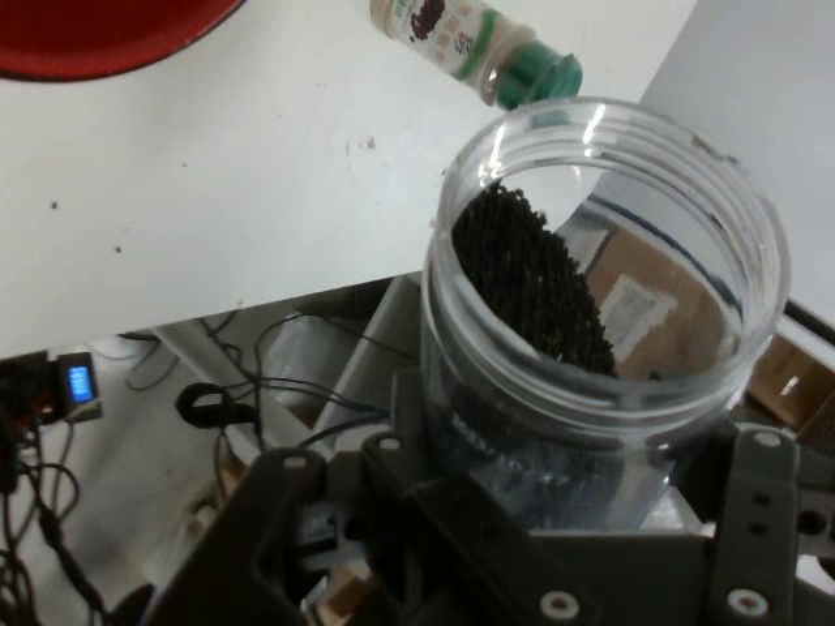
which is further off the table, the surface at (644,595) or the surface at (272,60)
The surface at (644,595)
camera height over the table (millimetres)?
240 mm
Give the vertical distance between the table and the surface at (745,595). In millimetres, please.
253 mm
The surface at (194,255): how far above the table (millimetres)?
0 mm
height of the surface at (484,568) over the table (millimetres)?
228 mm
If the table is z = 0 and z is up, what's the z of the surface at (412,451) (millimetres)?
201 mm
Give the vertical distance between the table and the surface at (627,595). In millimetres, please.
243 mm
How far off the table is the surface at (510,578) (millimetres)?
231 mm
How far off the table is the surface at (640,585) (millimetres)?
243 mm
